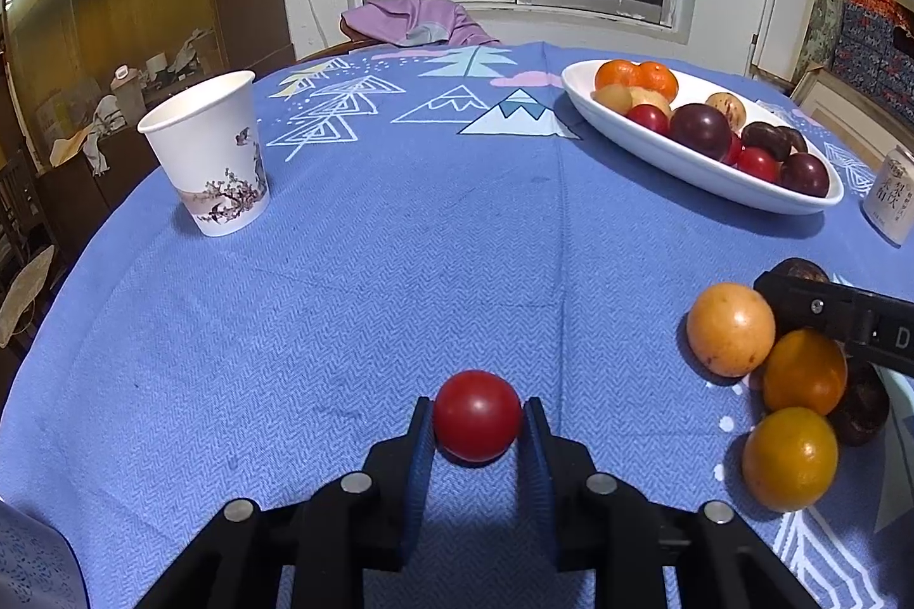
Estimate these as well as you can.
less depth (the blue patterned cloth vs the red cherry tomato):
red cherry tomato
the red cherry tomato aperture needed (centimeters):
3
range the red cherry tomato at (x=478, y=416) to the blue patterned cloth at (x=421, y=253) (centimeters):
9
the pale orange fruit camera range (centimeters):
12
